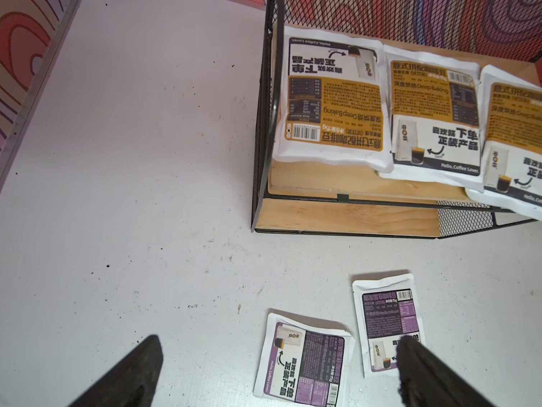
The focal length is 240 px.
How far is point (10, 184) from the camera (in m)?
0.32
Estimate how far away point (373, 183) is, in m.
0.20
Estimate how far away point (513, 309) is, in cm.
37.9
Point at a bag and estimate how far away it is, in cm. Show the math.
Location: (332, 128)
Edge pixels: (332, 164), (344, 35)
Span in the image = sqrt((344 - 332)^2 + (164 - 35)^2) = 130 px
Physical span: about 11.3 cm
Distance = focal length * physical span / span in the image = 240 * 11.3 / 130 = 20.9 cm
